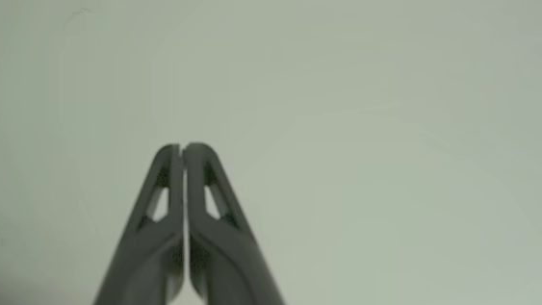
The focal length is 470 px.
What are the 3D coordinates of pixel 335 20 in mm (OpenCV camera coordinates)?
(77, -161, 586)

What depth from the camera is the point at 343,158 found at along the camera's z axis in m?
0.701

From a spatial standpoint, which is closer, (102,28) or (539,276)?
(102,28)

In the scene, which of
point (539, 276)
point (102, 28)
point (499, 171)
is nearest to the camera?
point (102, 28)

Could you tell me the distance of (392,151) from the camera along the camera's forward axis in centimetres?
70.4

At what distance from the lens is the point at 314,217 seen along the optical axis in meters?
0.756

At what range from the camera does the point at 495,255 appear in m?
0.837

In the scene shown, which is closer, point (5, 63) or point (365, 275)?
point (5, 63)

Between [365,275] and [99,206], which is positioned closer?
[99,206]

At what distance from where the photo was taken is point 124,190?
67.7cm

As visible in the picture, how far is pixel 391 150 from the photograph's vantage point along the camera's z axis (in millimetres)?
704

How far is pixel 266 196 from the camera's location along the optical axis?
2.363 ft

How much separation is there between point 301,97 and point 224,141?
120 millimetres

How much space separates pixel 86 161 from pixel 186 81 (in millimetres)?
191

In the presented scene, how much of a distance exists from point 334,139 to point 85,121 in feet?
1.131

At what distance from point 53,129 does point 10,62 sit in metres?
0.109

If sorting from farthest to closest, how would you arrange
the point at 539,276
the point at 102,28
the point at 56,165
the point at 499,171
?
the point at 539,276 > the point at 499,171 > the point at 56,165 > the point at 102,28

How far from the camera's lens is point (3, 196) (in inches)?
25.73

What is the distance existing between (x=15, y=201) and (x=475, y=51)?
0.667 meters

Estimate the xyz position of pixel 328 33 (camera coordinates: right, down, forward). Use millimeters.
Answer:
(70, -147, 594)

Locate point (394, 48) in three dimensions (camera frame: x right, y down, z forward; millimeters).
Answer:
(151, -131, 619)

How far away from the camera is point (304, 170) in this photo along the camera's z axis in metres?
0.704

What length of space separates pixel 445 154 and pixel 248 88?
0.977 feet
